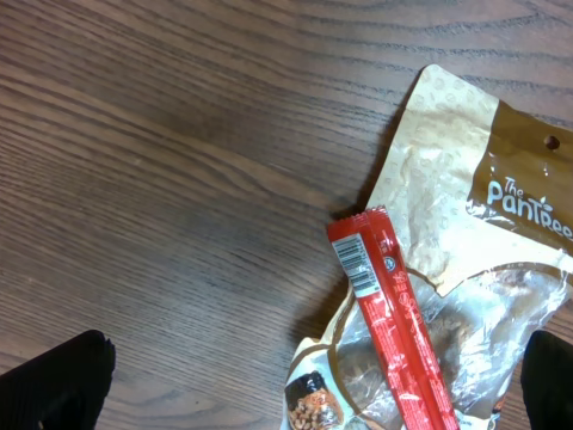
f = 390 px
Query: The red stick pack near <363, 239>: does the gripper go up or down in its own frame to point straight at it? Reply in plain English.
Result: In the gripper's own frame, pointing straight at the red stick pack near <363, 239> requires the gripper to move down.
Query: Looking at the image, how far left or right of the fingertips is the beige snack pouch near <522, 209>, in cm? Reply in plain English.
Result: With respect to the gripper tips, the lateral displacement of the beige snack pouch near <522, 209> is 10.6 centimeters to the right.
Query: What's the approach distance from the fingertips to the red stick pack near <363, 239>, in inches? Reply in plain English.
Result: Along the tool axis, the red stick pack near <363, 239> sits beyond the tool tip by 4.1 inches.
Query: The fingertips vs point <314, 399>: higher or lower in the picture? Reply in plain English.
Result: The fingertips are higher in the picture.
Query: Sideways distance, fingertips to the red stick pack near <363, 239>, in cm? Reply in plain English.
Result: The TCP must translate sideways to align with the red stick pack near <363, 239>, by 2.8 centimeters to the right.
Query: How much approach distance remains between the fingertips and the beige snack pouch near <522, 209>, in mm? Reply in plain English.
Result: The beige snack pouch near <522, 209> lies ahead of the gripper tips, along the gripper axis, by 103 millimeters.
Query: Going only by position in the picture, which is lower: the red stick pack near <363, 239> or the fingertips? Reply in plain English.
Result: The fingertips are lower in the picture.
